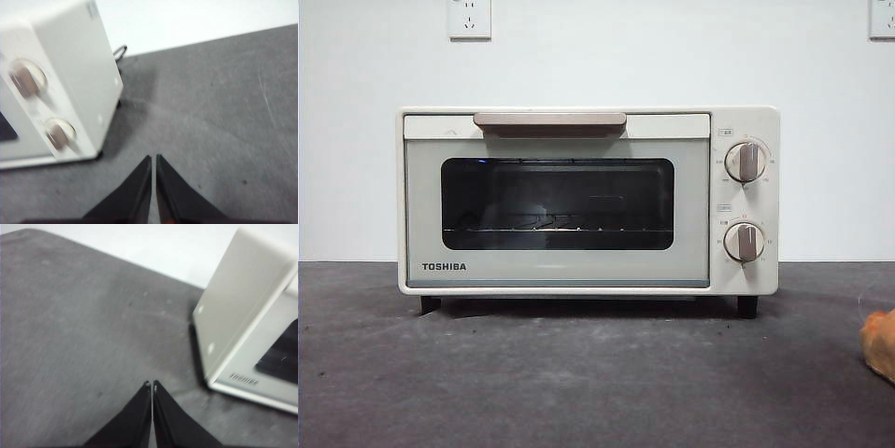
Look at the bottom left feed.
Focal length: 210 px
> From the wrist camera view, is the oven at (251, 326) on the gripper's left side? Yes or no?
No
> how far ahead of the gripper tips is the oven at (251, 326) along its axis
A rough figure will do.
12 cm from the fingertips.
